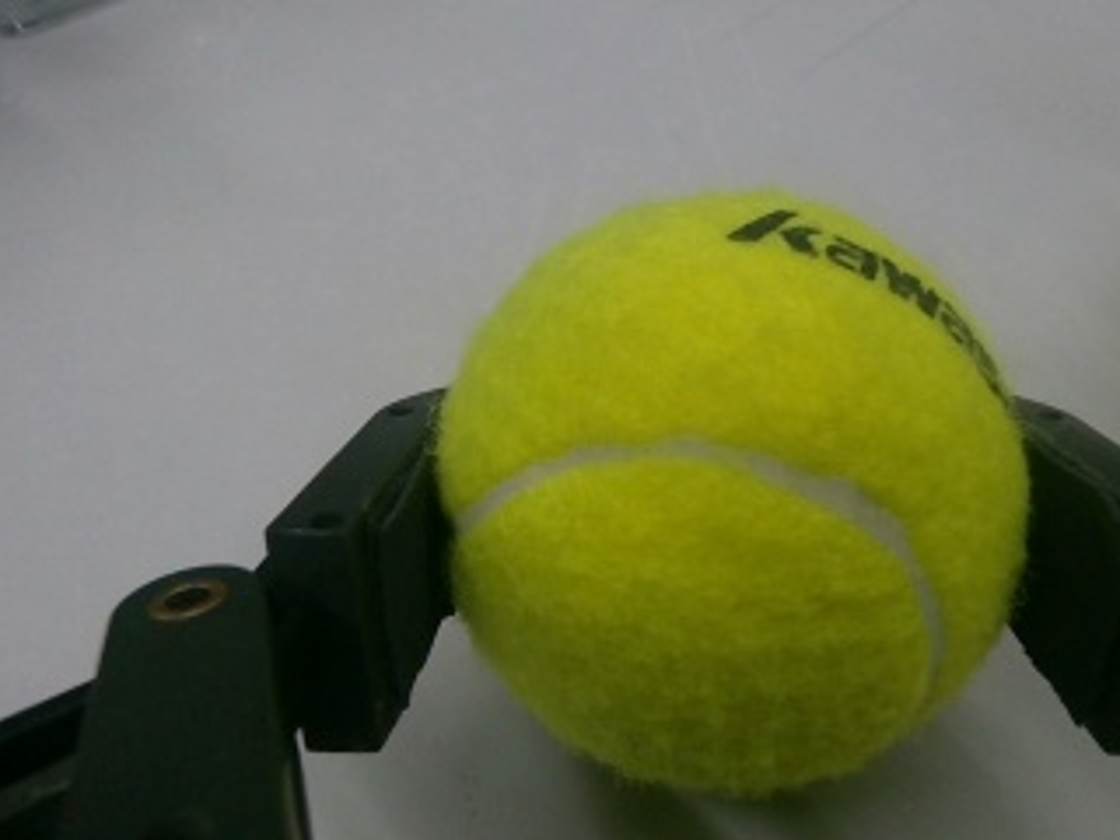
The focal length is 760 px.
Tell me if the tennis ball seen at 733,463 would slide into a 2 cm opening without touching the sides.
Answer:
No
